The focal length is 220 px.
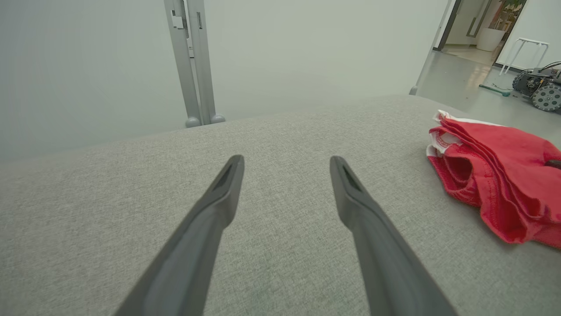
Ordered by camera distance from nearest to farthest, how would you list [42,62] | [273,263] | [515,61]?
1. [273,263]
2. [42,62]
3. [515,61]

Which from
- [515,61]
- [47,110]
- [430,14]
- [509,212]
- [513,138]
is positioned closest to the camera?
[509,212]

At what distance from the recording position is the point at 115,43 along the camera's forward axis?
0.450 metres

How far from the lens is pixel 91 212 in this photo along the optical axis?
17.9cm

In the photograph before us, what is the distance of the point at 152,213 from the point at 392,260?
188 mm

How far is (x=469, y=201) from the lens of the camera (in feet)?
0.700

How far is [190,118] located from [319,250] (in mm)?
558

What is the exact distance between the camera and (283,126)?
1.119 ft

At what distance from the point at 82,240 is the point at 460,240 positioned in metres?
0.313

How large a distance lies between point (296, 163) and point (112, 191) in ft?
0.618

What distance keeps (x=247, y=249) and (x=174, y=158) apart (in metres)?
0.148

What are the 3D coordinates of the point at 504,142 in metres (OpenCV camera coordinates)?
(0.262, -0.010, 0.238)

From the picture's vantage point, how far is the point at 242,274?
0.147 m

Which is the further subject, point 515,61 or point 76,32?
point 515,61

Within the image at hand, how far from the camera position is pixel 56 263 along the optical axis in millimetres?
142

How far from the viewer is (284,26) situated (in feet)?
1.928

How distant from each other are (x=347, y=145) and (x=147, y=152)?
258 mm

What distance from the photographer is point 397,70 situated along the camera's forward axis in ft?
2.967

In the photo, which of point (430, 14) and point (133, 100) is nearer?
point (133, 100)

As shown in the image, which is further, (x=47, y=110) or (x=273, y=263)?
(x=47, y=110)

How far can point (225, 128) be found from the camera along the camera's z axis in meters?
0.329

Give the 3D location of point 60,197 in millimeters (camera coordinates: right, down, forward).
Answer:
(-206, 44, 191)

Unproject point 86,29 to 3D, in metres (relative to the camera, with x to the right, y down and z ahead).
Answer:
(-0.395, -0.248, 0.415)
